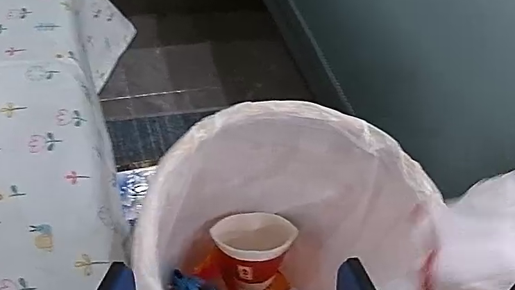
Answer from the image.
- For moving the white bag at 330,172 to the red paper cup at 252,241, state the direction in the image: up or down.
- down
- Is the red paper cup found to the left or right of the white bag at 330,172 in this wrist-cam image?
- left
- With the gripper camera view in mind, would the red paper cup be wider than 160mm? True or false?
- false
